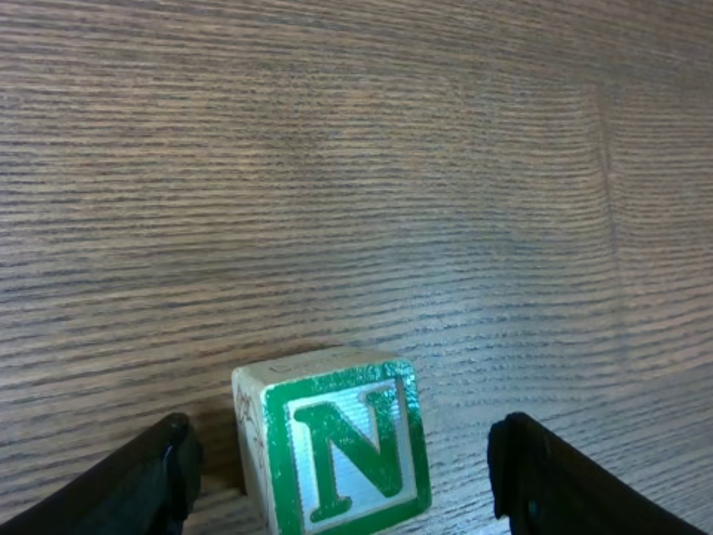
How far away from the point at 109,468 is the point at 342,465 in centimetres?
3.7

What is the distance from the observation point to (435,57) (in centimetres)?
13.9

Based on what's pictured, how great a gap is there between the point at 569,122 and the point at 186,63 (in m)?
0.119

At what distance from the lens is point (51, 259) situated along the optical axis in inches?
3.77

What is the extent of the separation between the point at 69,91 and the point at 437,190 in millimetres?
91

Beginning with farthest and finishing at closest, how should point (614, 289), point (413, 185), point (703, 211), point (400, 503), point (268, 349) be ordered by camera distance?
point (703, 211) → point (614, 289) → point (413, 185) → point (268, 349) → point (400, 503)

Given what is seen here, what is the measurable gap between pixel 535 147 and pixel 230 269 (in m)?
0.101

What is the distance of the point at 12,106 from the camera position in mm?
96

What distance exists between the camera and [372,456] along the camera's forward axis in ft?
0.285

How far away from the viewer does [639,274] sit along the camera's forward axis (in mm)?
165

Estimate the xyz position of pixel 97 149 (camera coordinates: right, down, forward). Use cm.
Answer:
(-5.5, -2.5, 10.1)

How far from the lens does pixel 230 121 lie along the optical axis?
0.113m

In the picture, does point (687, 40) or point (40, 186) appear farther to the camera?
point (687, 40)

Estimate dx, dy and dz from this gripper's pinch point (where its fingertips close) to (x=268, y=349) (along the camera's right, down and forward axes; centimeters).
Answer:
(-1.9, -1.5, 1.6)

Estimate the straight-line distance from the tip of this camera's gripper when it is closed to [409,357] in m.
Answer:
0.036

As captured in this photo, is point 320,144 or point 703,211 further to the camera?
point 703,211

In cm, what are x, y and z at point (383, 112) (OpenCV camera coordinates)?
(0.7, -4.2, 13.0)

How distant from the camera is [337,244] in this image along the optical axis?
0.399 ft

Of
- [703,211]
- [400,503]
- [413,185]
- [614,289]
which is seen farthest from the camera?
[703,211]

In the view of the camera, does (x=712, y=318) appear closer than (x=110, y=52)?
No

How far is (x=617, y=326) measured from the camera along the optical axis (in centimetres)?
15.8

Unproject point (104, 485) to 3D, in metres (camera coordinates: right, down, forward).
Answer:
(-0.034, 0.030, 0.065)

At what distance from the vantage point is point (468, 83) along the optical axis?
0.143 metres

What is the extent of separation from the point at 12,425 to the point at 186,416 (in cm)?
3.3

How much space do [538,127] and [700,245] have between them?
0.085m

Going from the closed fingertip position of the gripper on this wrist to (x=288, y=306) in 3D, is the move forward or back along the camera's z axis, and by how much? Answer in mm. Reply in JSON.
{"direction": "forward", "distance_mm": 19}

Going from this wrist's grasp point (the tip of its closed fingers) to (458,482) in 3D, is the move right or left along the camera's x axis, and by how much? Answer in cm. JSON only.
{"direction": "right", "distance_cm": 2.9}
